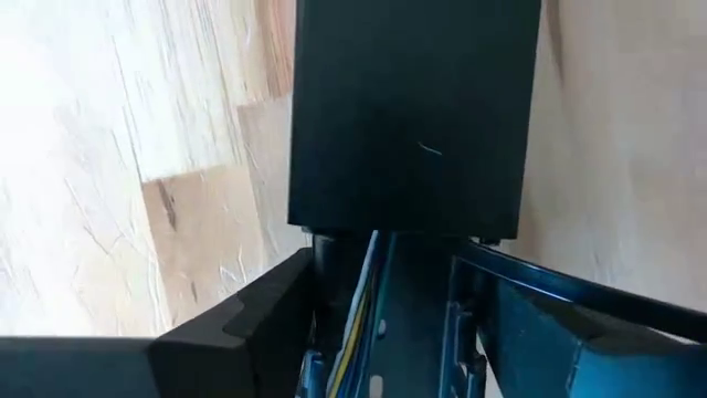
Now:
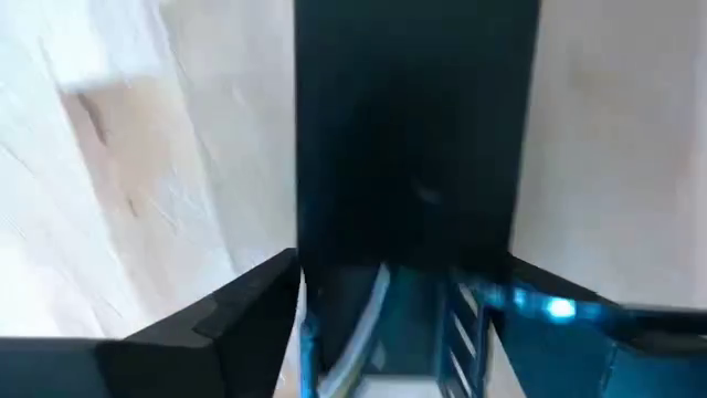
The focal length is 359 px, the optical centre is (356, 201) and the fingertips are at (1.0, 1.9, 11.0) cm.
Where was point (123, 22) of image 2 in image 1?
[204, 122]
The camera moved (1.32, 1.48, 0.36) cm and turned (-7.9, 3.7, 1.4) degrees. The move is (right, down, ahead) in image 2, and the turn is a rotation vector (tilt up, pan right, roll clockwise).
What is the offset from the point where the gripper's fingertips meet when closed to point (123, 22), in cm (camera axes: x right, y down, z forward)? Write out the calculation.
Match in image 1: (204, 122)
Lens distortion: small
Without the rotation = (204, 122) rotated by (7.9, -3.7, -1.4) degrees = (166, 69)
Parallax in y = 69 − 22 = 47 px
Pixels from centre = 69 − 201 = -132 px
Depth = (focal length × move down − pixels from centre × move ahead) ÷ parallax = (359 × 1.48 − (-132) × 0.36) ÷ 47 = (531.32 − (-47.52)) ÷ 47 = 578.84 ÷ 47 = 12.3 cm
Right of the camera = (x − centre x) × depth ÷ focal length = (123 − 356) × 12.3 ÷ 359 = -8.0 cm
Down from the camera = (y − centre y) × depth ÷ focal length = (22 − 201) × 12.3 ÷ 359 = -6.1 cm
Offset = (right, down, depth) − fingertips = (-8.0, -6.1, 12.3) − (1.0, 1.9, 11.0) = (-9.0, -8.0, 1.3) cm
Between the fingers? no
